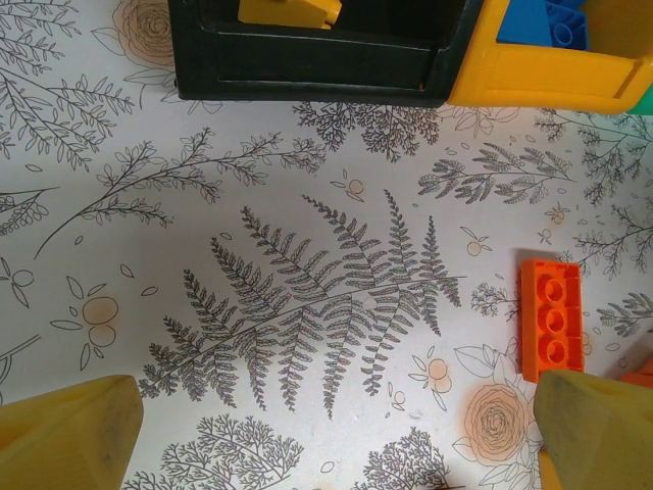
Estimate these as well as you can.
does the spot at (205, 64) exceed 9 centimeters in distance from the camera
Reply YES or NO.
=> YES
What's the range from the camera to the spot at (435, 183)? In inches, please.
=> Estimated at 8.4 inches.
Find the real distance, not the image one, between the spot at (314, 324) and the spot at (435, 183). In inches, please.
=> About 3.9 inches, straight-line.
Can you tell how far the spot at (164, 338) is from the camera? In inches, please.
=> Around 6.5 inches.
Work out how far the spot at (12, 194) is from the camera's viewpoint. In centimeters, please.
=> Its depth is about 15.5 centimeters.
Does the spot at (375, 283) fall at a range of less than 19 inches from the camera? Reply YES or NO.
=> YES
